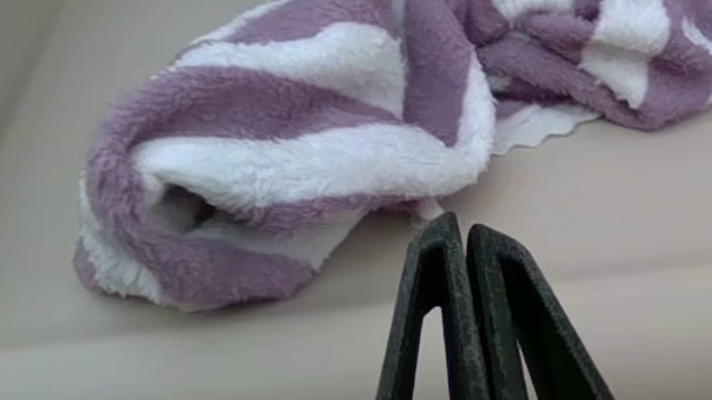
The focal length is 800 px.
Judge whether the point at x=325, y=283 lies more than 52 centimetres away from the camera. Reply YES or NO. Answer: NO
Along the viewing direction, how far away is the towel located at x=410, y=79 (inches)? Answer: The estimated depth of the towel located at x=410, y=79 from the camera is 9.5 inches.
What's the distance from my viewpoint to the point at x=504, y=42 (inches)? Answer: The distance between the lens and the point at x=504, y=42 is 10.5 inches.
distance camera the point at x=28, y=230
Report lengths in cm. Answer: Looking through the camera, the point at x=28, y=230 is about 26.6 centimetres away.
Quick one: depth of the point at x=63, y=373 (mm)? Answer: Looking through the camera, the point at x=63, y=373 is about 216 millimetres away.
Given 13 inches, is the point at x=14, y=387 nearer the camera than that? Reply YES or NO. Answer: YES
